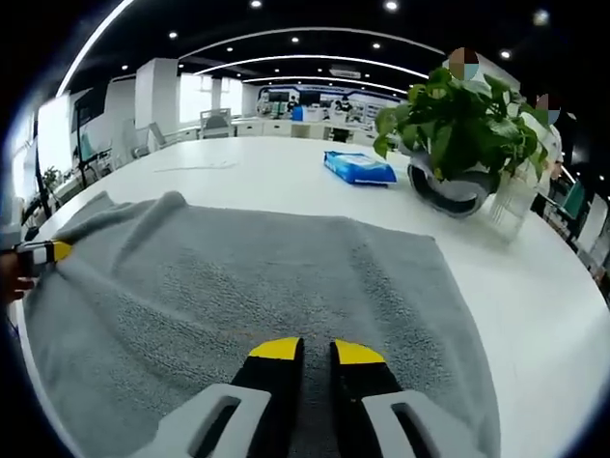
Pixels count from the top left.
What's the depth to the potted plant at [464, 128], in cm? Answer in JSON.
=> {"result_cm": 21.3}
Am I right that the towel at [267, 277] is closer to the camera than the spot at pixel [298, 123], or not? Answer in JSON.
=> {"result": true}
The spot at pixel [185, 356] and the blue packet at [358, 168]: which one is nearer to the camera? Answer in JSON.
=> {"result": "spot at pixel [185, 356]"}
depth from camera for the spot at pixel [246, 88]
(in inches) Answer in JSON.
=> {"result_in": 214.8}
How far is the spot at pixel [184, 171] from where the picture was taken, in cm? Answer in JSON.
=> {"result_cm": 45.2}
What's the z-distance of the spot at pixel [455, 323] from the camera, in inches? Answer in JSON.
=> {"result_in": 4.8}
